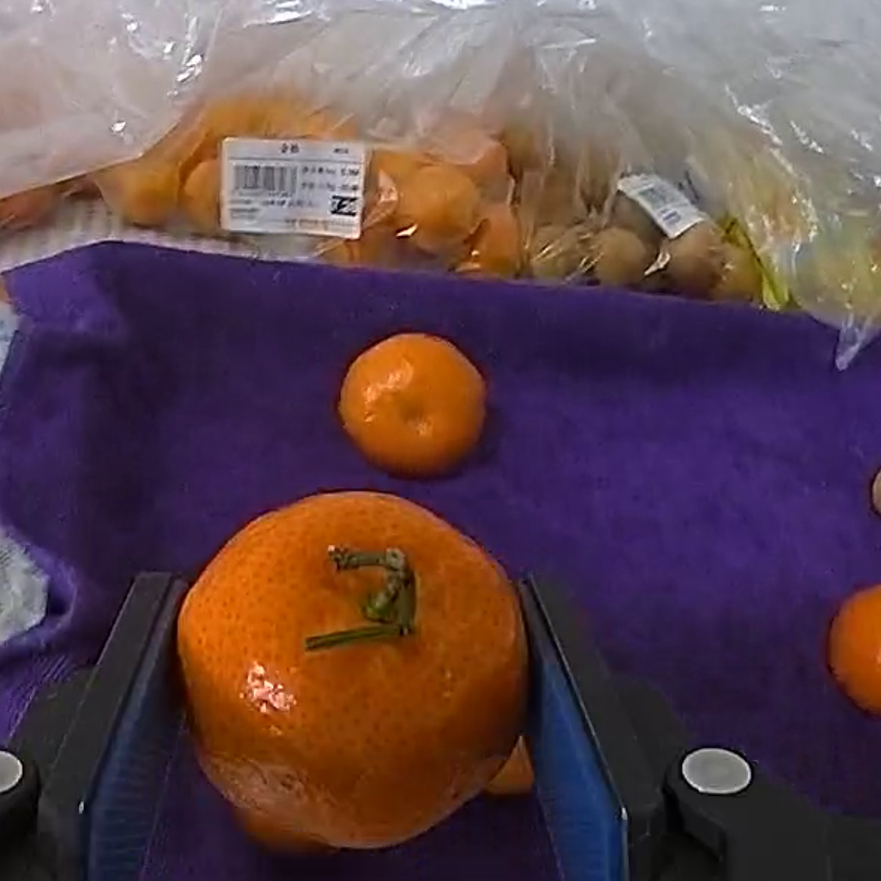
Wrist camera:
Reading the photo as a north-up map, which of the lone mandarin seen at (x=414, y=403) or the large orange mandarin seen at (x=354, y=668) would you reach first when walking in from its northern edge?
the lone mandarin
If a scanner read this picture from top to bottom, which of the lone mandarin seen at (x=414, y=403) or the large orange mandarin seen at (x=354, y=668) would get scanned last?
the large orange mandarin
